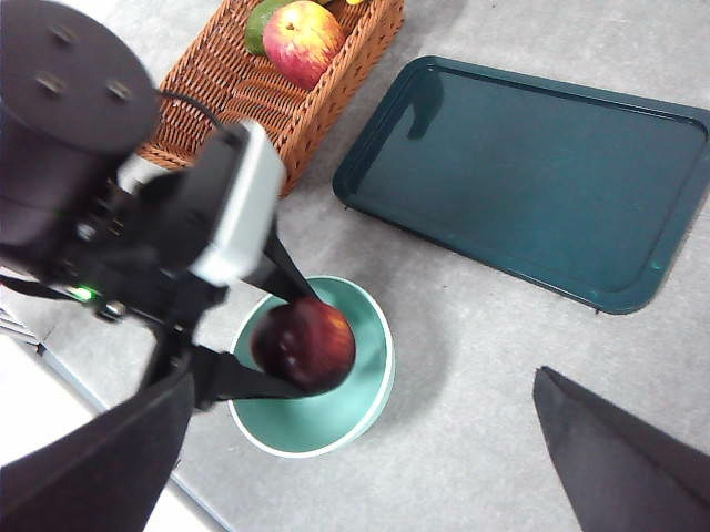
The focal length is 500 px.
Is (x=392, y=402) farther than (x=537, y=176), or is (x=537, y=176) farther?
(x=537, y=176)

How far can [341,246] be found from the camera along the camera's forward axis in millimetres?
422

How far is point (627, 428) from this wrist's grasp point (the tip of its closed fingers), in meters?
0.057

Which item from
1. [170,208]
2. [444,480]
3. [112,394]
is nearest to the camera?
[170,208]

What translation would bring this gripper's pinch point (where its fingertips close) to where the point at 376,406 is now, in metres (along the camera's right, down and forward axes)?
(0.006, 0.053, 0.169)

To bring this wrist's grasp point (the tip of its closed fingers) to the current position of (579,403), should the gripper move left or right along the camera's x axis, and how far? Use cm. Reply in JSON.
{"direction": "right", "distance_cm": 4.2}

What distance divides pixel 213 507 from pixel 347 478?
107 millimetres

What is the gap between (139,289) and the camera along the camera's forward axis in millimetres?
211

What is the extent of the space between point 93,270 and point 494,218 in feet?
0.900

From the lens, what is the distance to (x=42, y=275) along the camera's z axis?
0.199 m

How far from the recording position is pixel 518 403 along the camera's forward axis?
0.322 metres

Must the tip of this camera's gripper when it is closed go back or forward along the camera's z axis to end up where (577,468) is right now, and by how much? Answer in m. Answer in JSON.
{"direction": "back", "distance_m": 0.022}

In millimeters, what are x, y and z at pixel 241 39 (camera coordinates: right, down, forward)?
(-130, -240, 535)

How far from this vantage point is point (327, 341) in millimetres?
273

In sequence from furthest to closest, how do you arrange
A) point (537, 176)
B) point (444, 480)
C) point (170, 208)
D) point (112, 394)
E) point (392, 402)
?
1. point (112, 394)
2. point (537, 176)
3. point (392, 402)
4. point (444, 480)
5. point (170, 208)

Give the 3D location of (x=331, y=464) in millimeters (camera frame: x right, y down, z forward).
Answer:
(-23, 140, 349)

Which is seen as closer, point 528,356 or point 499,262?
point 528,356

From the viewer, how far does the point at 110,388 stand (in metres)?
0.448

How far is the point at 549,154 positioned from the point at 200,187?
0.280 meters

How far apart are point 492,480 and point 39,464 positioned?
0.928 feet

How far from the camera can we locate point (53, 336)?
502 millimetres

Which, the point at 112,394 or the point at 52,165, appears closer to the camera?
the point at 52,165

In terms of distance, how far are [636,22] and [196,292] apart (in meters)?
0.404

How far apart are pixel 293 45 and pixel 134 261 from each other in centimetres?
31.0

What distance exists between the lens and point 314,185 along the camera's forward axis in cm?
46.1

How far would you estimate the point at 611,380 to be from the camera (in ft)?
1.012

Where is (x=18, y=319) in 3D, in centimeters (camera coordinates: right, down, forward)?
(-36.7, 5.9, 53.3)
